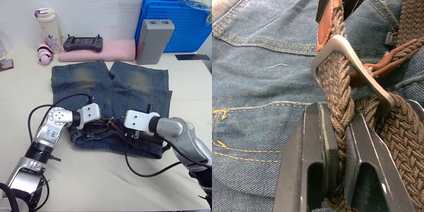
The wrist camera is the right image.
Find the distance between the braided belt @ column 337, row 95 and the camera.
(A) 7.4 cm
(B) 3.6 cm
(A)
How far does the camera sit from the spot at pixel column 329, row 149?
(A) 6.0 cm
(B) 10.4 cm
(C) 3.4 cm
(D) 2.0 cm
(A)
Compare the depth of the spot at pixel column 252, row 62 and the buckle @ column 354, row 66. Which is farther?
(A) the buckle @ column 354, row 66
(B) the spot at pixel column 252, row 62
(B)
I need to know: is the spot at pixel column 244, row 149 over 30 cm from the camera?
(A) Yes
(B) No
(B)
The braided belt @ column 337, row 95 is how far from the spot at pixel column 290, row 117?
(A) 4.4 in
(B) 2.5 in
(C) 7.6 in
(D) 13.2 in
(B)
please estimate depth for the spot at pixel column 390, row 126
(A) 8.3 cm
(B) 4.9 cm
(A)
